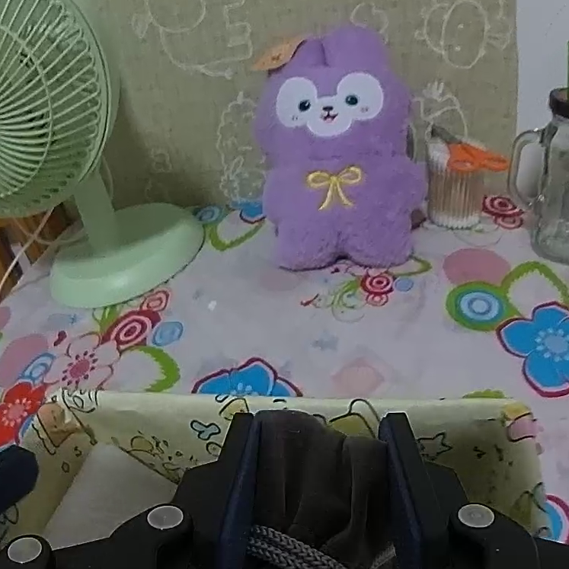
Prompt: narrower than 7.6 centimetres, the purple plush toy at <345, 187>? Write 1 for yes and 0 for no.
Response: 0

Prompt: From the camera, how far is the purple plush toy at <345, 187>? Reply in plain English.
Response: Its depth is about 35.9 centimetres.

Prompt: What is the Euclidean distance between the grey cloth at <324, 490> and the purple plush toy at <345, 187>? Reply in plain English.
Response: Roughly 28.7 centimetres in a straight line.

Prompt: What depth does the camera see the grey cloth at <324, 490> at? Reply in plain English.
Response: Roughly 11.0 centimetres from the viewpoint.

